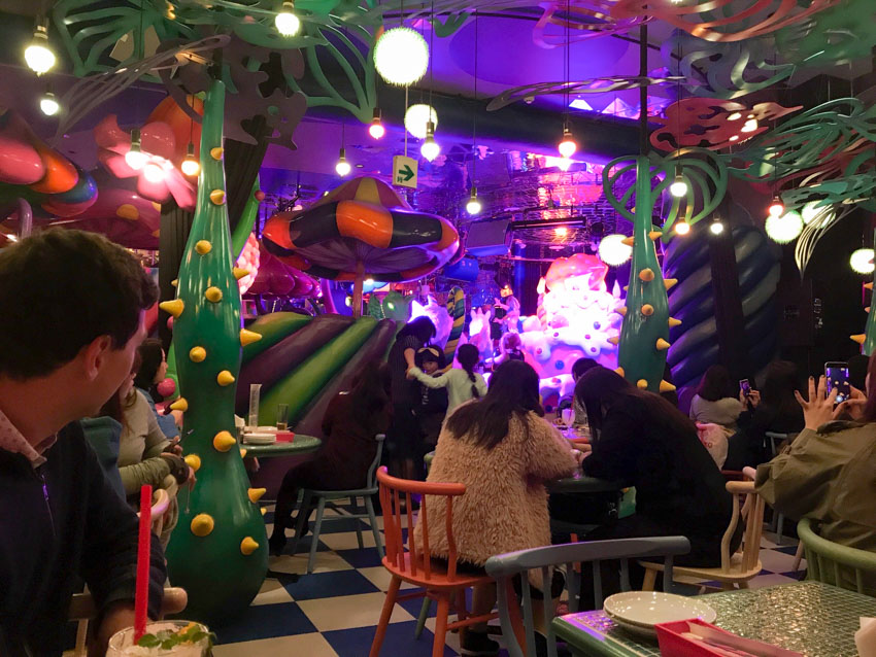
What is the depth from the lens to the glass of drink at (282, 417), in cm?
497.7
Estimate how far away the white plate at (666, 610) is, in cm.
136.5
